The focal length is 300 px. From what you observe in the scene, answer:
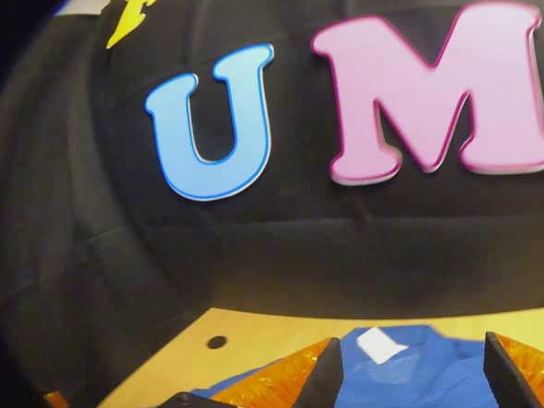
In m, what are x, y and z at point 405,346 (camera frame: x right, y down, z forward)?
(0.204, 0.277, 0.410)

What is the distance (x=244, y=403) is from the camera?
89 millimetres

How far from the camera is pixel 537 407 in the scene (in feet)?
0.141

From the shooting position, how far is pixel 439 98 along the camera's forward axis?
0.365m

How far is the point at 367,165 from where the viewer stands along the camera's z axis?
17.68 inches

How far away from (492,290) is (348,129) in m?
0.417

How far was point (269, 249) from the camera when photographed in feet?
1.952

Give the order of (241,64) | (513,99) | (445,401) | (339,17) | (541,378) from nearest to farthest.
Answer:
(541,378)
(445,401)
(513,99)
(339,17)
(241,64)

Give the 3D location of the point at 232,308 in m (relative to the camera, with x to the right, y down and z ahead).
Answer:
(-0.121, 0.291, 0.725)

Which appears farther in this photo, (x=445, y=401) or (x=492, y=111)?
(x=492, y=111)

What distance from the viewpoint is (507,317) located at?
1.275 ft

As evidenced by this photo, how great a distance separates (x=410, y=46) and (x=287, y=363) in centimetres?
47.7

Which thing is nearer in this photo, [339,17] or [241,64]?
[339,17]

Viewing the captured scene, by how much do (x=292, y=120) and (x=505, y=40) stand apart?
38.3 cm

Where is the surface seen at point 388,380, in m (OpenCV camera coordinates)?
(0.145, 0.300, 0.344)

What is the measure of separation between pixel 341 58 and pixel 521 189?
38.1 cm

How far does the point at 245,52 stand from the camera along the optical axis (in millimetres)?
502

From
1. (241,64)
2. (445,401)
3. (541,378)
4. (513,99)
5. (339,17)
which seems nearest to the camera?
(541,378)

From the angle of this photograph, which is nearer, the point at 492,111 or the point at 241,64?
the point at 492,111

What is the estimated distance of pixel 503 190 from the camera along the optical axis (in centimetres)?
34.9

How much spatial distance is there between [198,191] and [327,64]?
0.375 meters

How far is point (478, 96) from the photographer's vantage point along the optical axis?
0.334 metres

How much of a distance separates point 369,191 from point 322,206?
0.295ft
